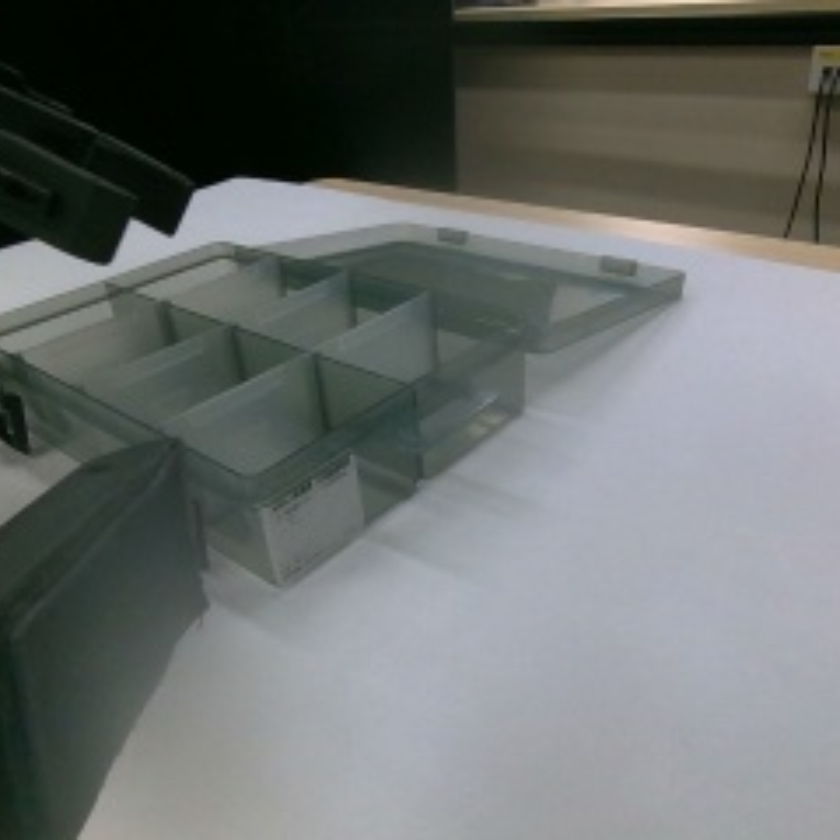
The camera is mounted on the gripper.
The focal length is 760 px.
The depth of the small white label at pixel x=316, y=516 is 8.8in.
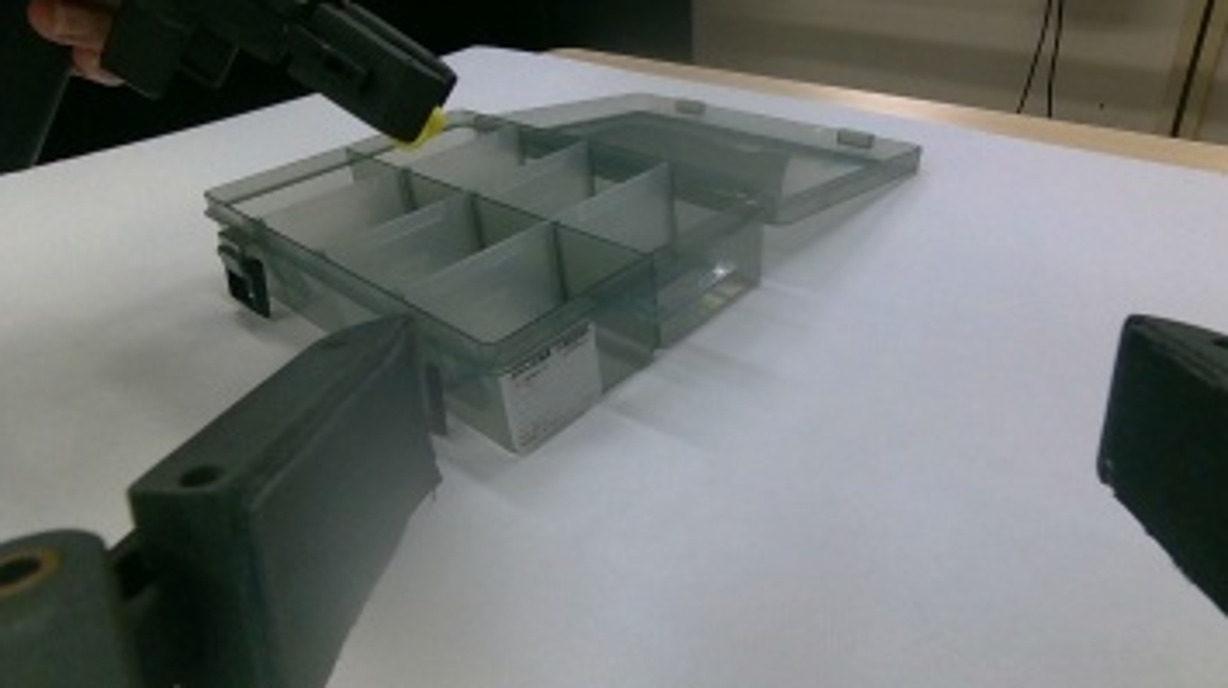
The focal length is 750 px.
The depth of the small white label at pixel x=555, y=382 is 8.7in.
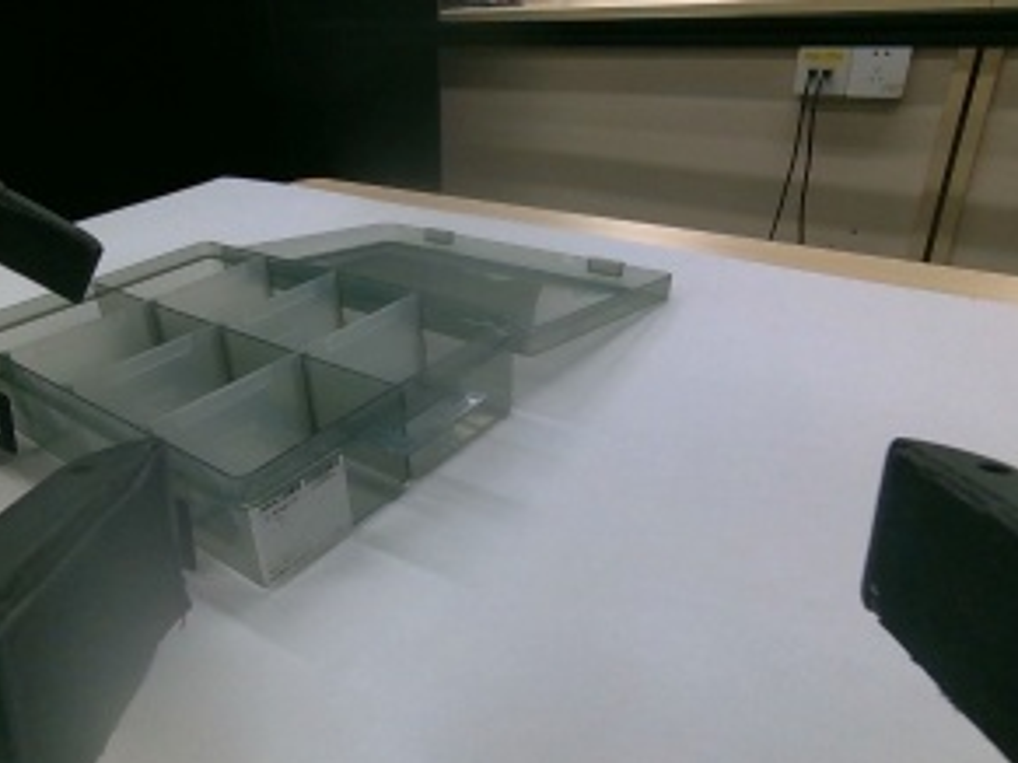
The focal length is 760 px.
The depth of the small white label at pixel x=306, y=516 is 8.7in.
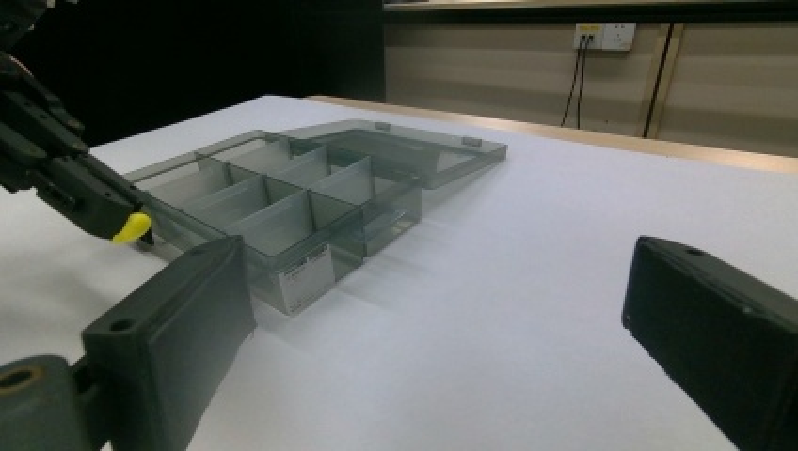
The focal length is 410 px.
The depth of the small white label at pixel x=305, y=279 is 8.7in.
